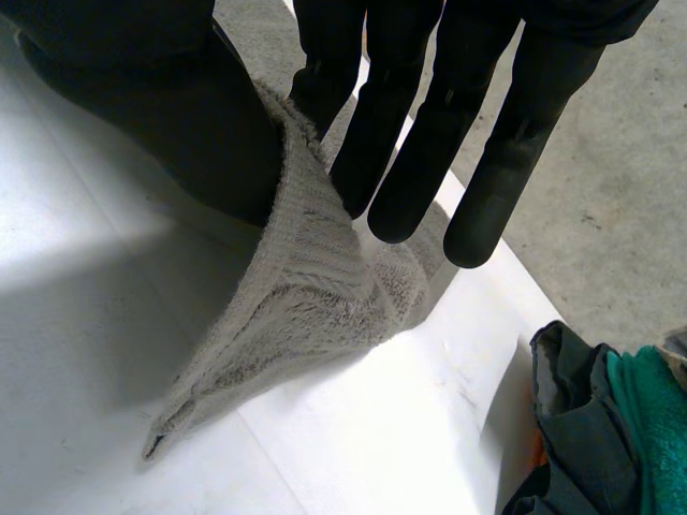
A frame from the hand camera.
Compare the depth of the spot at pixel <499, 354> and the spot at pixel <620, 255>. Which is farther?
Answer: the spot at pixel <620, 255>
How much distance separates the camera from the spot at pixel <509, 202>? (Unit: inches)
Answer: approximately 4.8 inches
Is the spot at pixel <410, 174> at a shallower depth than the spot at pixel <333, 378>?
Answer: yes
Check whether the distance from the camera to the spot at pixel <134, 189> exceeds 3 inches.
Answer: yes
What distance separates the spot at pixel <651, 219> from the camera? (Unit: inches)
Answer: approximately 21.2 inches
